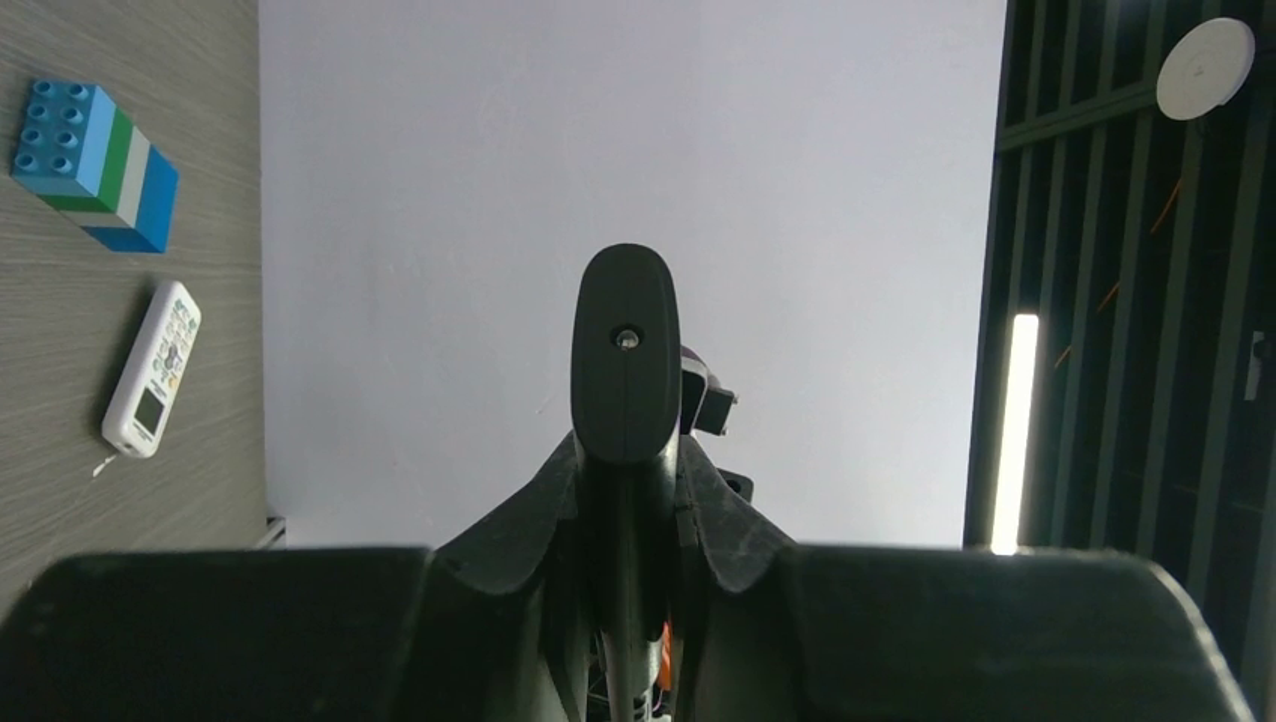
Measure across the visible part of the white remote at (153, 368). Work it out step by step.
Physical size ≈ 4.0 cm
Edge pixels: (129, 359), (179, 379)
Size in the image = √((179 - 129)² + (379 - 359)²) = 54 px
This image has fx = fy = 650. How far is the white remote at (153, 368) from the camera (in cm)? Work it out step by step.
Depth = focal length · physical size / size in the image = 650 · 4.0 / 54 = 48.1 cm
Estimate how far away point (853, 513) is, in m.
0.91
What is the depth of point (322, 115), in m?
0.73
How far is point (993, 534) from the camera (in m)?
2.36
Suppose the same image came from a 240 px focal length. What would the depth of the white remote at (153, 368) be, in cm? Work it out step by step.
Depth = focal length · physical size / size in the image = 240 · 4.0 / 54 = 17.8 cm
